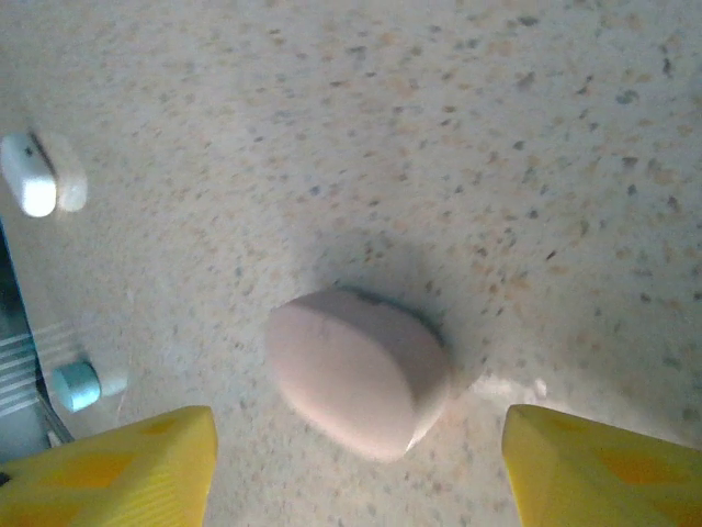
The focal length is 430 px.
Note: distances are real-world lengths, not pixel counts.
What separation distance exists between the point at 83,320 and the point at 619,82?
16.18 inches

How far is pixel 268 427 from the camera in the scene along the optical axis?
0.20 metres

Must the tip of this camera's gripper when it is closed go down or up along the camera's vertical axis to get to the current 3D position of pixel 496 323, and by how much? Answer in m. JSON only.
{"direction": "up", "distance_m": 0.020}

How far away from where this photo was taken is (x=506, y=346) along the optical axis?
110 mm

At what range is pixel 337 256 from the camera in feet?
0.47

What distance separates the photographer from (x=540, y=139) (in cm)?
9.2

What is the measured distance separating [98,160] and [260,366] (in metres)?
0.17

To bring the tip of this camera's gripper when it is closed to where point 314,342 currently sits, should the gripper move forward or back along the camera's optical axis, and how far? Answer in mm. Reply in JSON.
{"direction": "forward", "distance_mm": 28}

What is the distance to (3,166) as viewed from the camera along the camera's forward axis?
325 millimetres

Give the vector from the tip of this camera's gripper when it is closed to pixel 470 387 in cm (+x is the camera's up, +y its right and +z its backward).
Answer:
(0.1, 3.2, -2.8)

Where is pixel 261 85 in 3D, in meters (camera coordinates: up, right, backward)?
(0.062, -0.031, -0.145)

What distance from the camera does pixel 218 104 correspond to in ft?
0.54

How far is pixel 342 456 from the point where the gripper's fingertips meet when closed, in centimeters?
8.7

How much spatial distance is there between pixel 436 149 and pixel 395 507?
0.13 m

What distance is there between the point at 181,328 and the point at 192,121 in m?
0.12

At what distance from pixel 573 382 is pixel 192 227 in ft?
0.55

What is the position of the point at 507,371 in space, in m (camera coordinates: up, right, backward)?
(-0.027, 0.041, -0.112)

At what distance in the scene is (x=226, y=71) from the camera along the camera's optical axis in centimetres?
15.5

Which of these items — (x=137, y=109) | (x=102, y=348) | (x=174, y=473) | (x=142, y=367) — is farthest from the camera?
(x=102, y=348)

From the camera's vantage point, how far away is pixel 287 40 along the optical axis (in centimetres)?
13.2

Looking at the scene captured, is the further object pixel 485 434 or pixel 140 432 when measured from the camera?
pixel 485 434

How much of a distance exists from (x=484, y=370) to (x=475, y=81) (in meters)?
0.07

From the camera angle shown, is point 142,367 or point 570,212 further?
point 142,367

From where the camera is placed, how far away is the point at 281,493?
213mm

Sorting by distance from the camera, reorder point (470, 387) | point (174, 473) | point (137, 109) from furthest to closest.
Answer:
point (137, 109)
point (470, 387)
point (174, 473)

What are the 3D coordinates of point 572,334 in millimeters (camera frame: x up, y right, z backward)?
(-15, 51, -99)
